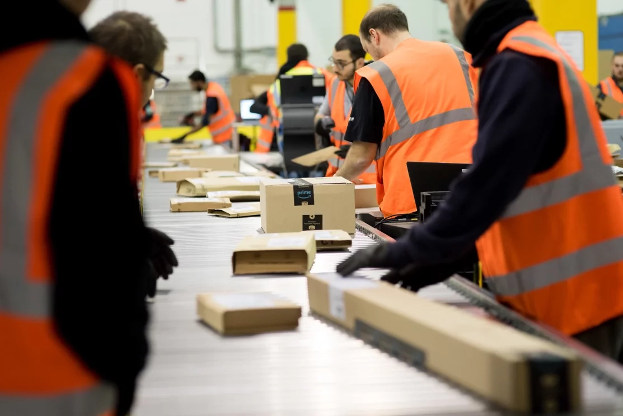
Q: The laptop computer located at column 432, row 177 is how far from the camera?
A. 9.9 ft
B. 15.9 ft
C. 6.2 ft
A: B.
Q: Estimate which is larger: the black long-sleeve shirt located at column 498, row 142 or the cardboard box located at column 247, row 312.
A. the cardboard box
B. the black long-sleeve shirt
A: B.
